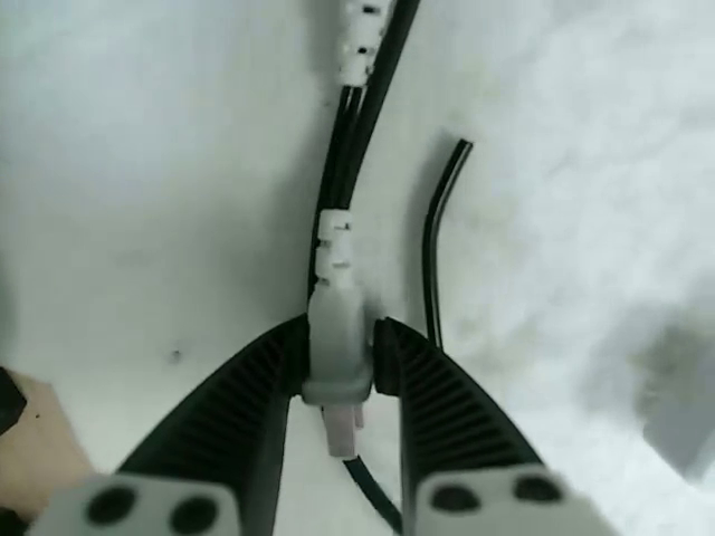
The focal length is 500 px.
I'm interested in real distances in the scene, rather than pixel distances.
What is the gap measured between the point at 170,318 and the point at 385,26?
3.33 inches

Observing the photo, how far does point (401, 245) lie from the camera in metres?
0.120

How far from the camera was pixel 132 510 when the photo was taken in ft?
0.231

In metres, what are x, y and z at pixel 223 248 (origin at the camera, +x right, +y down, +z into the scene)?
(-0.035, -0.005, 0.120)

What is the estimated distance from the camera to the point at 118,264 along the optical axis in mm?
121

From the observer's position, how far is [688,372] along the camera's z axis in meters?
0.128

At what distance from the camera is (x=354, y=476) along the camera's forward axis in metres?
0.134

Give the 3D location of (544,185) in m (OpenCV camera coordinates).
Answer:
(0.040, -0.019, 0.116)

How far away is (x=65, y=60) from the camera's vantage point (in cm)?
11.1

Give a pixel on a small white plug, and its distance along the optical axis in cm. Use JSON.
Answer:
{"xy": [335, 370], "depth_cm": 11.8}

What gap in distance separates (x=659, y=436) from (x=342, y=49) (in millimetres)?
124

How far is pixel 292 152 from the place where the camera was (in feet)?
0.377

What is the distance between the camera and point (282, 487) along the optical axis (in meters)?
0.136

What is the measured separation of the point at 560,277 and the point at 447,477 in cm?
6.2

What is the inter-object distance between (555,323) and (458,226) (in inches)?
1.37
